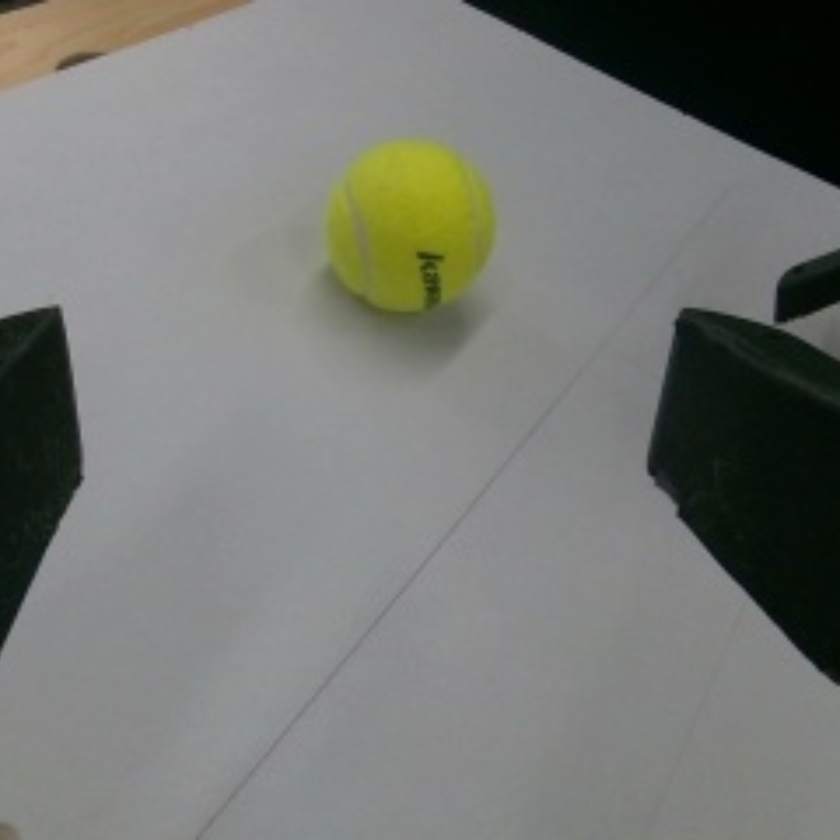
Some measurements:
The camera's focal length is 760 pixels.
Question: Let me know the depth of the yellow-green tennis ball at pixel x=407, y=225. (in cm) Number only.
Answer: 27.4

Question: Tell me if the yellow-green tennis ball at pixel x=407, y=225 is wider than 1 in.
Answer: yes

